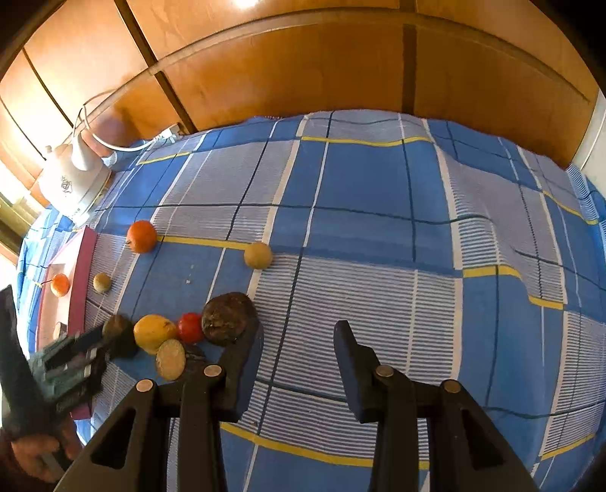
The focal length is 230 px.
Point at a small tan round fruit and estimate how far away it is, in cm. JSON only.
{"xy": [257, 253], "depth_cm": 19.0}
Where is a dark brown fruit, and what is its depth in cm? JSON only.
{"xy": [228, 313], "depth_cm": 16.2}
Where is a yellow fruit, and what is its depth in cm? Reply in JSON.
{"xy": [152, 330], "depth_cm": 16.6}
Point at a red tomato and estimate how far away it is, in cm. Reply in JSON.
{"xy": [190, 323], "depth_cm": 16.8}
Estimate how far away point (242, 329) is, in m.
0.159
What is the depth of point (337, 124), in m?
0.265
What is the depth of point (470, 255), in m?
0.155
